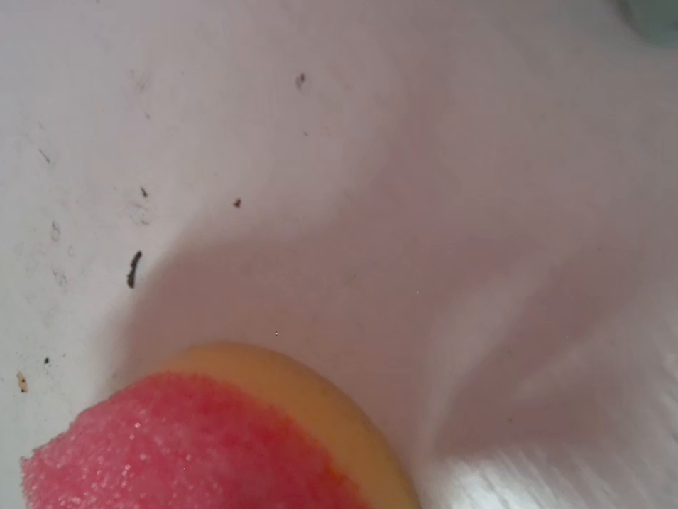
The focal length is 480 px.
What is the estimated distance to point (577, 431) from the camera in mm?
97

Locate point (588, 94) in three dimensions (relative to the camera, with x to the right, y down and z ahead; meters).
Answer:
(0.043, -0.026, 0.087)

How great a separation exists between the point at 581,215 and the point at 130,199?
115mm

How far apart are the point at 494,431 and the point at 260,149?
0.265ft

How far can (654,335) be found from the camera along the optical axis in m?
0.089

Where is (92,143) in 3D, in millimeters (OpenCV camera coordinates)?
(-72, -29, 138)

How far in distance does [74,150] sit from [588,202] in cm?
13.6

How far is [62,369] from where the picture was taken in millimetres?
164

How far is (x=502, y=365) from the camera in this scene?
10.1 cm

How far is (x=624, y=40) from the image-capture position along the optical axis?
8.4cm

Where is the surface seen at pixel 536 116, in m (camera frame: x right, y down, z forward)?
(0.036, -0.023, 0.091)

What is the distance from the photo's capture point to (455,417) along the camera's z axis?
0.107 m

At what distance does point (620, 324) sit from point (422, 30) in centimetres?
6.5

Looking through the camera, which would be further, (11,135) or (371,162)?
(11,135)

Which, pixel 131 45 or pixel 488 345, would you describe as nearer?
pixel 488 345

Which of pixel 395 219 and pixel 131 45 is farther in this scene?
pixel 131 45

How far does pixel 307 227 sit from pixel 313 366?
3.3cm

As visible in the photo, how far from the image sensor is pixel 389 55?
100 millimetres

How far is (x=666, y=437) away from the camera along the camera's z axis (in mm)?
91

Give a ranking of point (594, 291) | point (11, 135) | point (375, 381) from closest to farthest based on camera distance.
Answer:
point (594, 291), point (375, 381), point (11, 135)

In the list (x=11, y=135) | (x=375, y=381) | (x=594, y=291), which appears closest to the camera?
(x=594, y=291)

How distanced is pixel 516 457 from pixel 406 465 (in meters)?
0.026

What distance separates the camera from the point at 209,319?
0.132m
